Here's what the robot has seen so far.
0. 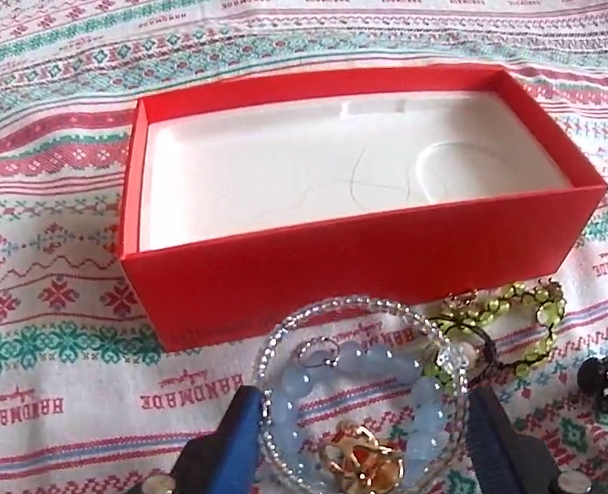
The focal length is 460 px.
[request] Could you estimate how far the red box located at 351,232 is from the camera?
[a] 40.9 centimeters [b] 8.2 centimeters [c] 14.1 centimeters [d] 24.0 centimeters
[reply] c
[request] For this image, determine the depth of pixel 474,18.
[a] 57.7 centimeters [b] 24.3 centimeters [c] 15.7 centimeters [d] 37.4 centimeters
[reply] d
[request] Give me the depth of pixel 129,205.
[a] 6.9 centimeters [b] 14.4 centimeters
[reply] b
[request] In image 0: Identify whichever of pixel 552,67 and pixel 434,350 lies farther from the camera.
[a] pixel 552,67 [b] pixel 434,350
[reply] a
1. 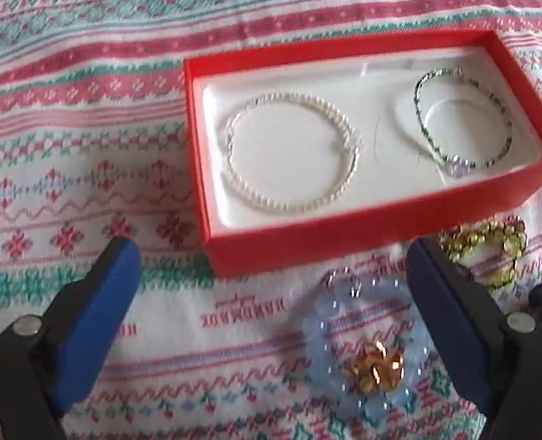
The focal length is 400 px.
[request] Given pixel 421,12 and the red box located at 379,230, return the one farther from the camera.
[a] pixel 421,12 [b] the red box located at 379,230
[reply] a
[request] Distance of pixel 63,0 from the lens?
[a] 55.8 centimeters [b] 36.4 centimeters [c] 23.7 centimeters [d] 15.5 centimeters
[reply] c
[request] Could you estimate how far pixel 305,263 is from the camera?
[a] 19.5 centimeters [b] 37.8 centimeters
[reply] a
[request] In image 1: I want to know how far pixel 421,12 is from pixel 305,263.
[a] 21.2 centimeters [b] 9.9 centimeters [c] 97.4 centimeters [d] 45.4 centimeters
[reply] a
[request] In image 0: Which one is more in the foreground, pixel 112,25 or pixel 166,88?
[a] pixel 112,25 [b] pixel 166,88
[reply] b
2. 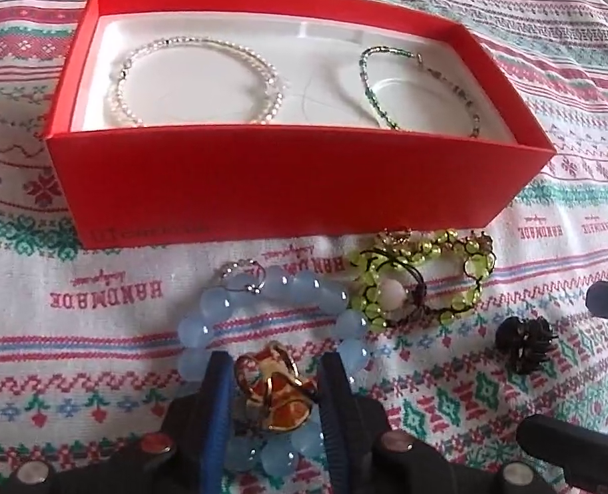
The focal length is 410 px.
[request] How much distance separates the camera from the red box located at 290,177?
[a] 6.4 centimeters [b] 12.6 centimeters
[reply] b
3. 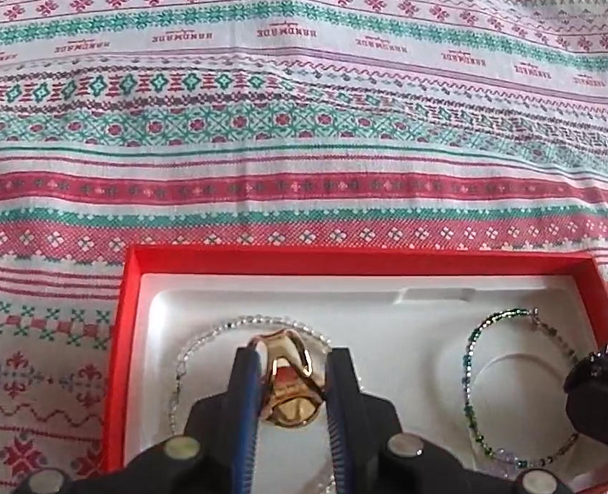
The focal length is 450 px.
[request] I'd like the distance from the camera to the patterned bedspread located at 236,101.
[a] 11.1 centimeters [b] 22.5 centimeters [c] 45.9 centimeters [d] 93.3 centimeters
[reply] b
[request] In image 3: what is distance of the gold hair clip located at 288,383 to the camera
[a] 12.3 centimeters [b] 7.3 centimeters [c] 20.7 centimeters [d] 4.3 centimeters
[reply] a
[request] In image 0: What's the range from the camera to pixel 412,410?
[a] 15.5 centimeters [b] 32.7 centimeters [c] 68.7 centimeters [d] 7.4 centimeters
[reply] a
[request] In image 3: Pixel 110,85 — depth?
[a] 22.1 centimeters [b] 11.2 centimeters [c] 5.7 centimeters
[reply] a
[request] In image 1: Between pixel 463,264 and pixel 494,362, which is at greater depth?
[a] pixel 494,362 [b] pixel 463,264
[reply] b
